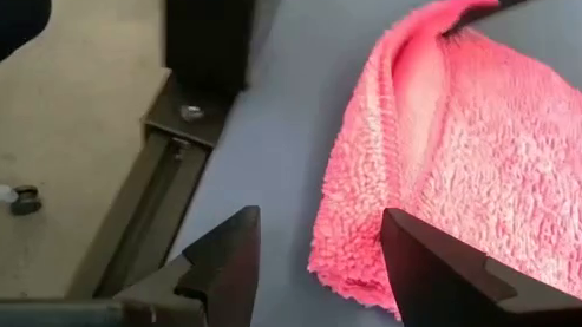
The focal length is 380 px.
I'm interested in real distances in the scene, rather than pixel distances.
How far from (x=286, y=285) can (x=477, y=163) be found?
9.3 centimetres

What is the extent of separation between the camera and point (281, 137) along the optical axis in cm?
14.0

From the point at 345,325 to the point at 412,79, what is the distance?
0.100 meters

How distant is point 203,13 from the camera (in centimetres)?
10.2

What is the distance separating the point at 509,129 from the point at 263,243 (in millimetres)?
120

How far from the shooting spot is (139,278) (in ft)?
0.339

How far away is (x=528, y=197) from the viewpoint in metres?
0.154

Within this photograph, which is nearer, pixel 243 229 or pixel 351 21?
pixel 243 229

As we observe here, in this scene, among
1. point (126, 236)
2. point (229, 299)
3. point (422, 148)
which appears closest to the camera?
point (229, 299)

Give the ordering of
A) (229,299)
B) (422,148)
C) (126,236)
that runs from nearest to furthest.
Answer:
(229,299), (126,236), (422,148)

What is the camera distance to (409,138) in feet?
0.485

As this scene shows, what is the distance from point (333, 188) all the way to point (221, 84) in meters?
0.050

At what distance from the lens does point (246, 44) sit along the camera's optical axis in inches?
4.31

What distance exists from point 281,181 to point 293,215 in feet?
0.041

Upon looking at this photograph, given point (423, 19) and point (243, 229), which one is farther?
point (423, 19)

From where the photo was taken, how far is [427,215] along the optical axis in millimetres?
138

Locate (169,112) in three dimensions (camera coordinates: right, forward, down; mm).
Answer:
(-40, 125, -17)

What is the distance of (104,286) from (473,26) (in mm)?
212

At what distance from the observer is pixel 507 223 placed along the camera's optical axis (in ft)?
0.481

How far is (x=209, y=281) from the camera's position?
63mm

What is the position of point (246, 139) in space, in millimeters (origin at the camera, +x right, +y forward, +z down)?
(-16, 134, -8)

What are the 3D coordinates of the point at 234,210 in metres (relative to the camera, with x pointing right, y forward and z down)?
(-0.018, 0.121, 0.015)

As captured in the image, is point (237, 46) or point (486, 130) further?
point (486, 130)
